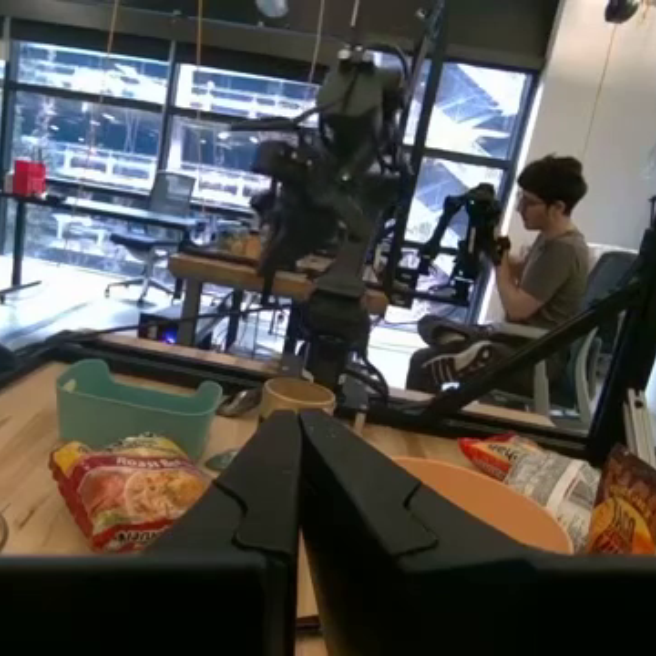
**Question:** Keeping the ramen packet at pixel (130, 483) visible while masking the red-and-yellow noodle packet at pixel (636, 498), from which side of the image should a card slide in: right or left?
**Answer:** Right.

**Question:** For someone facing the lens head-on, which arm, left or right, could reach the red-and-yellow noodle packet at pixel (636, 498) without crossing their body?
**Answer:** Left.

**Question:** Viewing the camera frame through a mirror by mistake, on which side of the gripper would the ramen packet at pixel (130, 483) seem to be, right or left?
**Answer:** Right.

